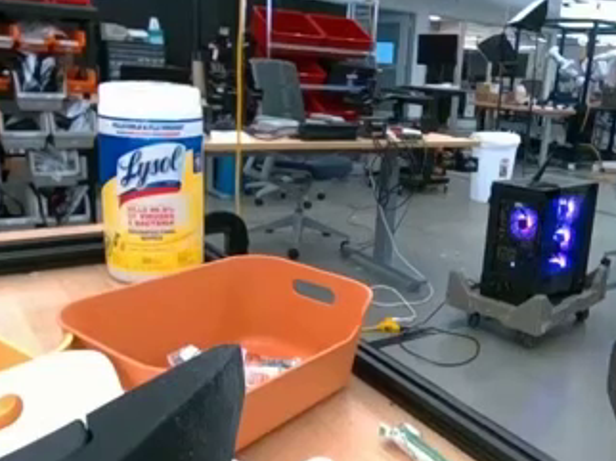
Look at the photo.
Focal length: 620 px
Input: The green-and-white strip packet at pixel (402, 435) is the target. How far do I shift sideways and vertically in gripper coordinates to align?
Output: right by 16mm / down by 212mm
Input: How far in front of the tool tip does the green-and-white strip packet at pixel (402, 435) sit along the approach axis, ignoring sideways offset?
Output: 266mm
